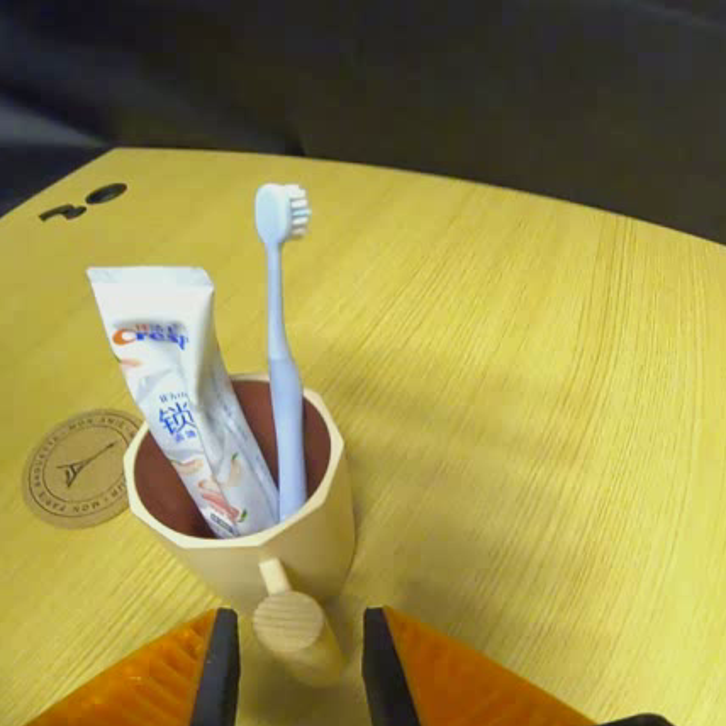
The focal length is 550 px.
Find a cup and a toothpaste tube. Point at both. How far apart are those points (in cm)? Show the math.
Cup: pixel (304, 545), depth ≈ 17.3 cm
Toothpaste tube: pixel (153, 299), depth ≈ 15.8 cm
Difference across the image ≈ 9.9 cm
Depth difference = 17.3 − 15.8 = 1.5 cm
Straight-line distance = √(difference across the image² + depth difference²) = √(9.9² + 1.5²) = 10.0 cm
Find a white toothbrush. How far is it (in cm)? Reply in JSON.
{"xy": [280, 201], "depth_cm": 16.3}
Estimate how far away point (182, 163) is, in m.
0.62
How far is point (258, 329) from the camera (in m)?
0.37
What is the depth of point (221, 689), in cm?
10.2
